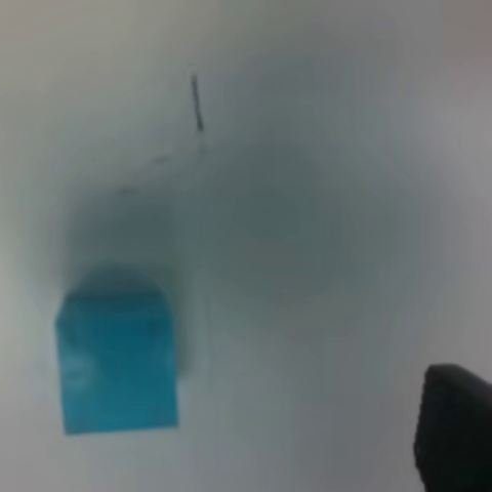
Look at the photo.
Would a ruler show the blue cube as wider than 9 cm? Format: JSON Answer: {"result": false}
